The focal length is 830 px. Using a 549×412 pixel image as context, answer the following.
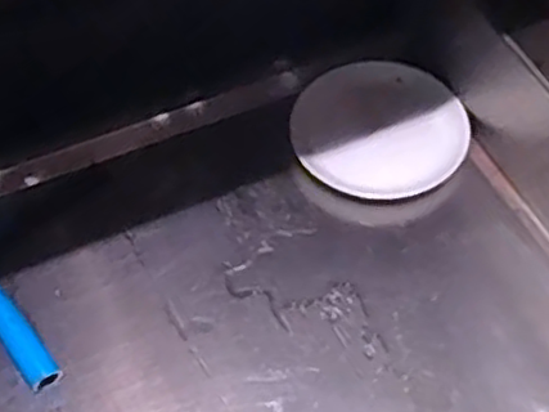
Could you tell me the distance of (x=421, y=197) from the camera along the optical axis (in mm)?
696

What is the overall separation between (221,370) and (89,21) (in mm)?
288

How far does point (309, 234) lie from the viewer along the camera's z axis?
676mm

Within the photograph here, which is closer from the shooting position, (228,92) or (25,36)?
(25,36)

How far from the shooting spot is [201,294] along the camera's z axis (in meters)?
0.640

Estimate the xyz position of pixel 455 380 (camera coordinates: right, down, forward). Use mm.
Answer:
(130, 126, 601)

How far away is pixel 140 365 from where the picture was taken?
60.3 cm

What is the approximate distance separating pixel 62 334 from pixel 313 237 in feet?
0.703

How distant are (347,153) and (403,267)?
11.2 centimetres

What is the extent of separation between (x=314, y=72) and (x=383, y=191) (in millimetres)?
133

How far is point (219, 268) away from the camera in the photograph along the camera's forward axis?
652 millimetres

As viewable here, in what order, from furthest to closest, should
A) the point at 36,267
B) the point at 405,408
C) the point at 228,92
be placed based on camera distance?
1. the point at 228,92
2. the point at 36,267
3. the point at 405,408

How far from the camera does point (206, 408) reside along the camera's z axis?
0.585m

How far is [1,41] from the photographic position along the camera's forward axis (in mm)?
623

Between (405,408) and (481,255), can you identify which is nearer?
(405,408)

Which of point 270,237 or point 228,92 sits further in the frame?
point 228,92

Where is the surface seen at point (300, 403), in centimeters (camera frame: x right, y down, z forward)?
(1.9, 14.2, 58.9)

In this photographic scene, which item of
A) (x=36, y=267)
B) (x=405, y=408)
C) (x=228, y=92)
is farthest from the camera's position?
(x=228, y=92)

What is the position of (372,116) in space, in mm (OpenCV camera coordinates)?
(84, -77, 734)

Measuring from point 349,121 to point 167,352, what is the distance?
0.259 meters

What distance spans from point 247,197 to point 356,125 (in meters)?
0.117

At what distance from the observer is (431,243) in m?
0.673

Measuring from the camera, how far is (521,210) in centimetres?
69.2
